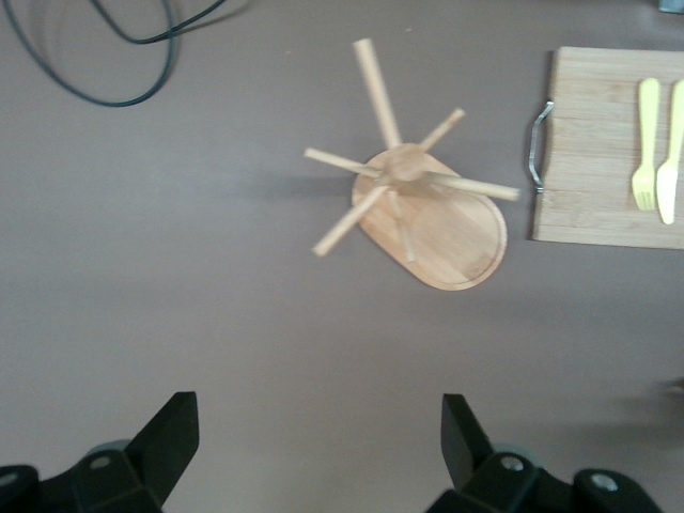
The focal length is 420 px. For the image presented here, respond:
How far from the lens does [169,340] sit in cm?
59.1

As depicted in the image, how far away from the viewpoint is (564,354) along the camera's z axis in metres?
0.569

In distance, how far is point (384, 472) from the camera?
60.5cm

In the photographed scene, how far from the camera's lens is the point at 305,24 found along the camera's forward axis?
20.80 inches

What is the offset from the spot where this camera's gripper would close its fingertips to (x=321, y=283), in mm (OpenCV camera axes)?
(-23, -31, 407)

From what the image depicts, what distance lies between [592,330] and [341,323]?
1.131 ft

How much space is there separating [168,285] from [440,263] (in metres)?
0.378

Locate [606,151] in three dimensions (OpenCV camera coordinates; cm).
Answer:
(32.8, -13.8, 51.5)

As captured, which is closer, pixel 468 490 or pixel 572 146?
pixel 468 490

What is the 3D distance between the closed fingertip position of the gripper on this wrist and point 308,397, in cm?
45.2

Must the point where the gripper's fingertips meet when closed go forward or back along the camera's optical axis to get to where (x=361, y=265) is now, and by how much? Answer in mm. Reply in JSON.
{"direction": "forward", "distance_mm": 402}

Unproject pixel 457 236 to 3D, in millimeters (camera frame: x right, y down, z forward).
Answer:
(148, -32, 545)

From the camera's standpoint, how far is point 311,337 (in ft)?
1.910

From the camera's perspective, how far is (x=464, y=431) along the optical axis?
0.400 feet

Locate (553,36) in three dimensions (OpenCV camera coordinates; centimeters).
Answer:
(26.1, -28.2, 51.6)

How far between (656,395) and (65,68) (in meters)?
0.921

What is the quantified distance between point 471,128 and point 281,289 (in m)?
0.331

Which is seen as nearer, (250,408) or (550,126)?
(550,126)

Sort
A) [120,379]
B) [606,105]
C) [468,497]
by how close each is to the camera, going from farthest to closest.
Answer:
[120,379] → [606,105] → [468,497]

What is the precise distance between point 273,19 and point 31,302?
52.0 centimetres

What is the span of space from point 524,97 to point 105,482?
1.899ft

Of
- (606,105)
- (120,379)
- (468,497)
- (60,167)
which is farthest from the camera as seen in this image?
(120,379)

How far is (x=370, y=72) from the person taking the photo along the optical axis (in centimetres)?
27.5

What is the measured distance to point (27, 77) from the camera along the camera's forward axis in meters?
0.550

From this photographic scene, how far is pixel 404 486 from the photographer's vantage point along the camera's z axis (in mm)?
606

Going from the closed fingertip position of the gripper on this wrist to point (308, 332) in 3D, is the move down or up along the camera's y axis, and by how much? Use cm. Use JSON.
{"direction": "down", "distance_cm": 3.8}

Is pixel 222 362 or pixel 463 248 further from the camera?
pixel 222 362
